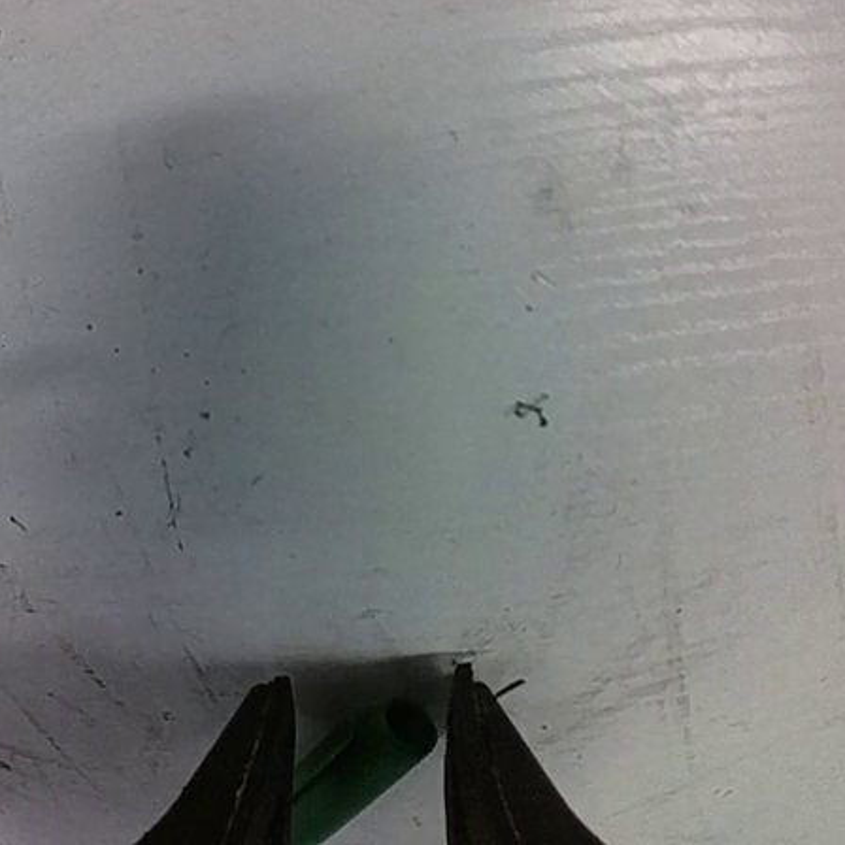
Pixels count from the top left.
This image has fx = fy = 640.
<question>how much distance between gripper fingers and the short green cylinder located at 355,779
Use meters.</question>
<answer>0.015 m</answer>
